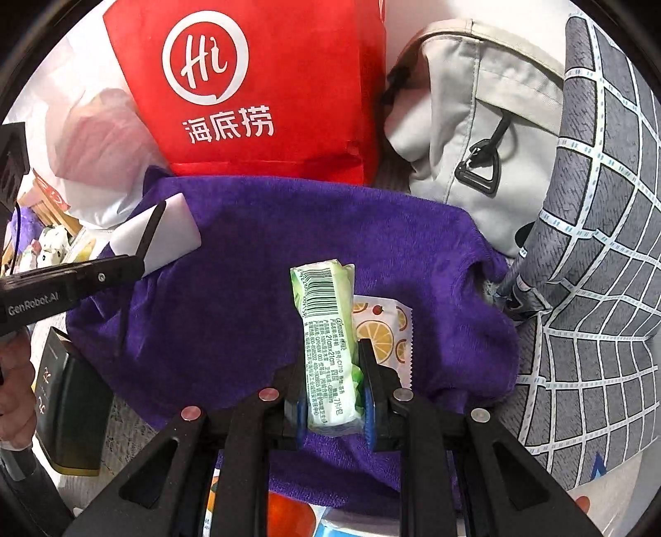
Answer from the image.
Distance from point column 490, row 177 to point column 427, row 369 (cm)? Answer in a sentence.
It's about 13.5 cm.
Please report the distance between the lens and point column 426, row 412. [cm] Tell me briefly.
6.6 cm, roughly.
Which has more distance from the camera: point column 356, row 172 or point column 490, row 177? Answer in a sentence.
Point column 356, row 172 is deeper.
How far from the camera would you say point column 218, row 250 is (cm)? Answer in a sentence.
It's about 20.7 cm away.
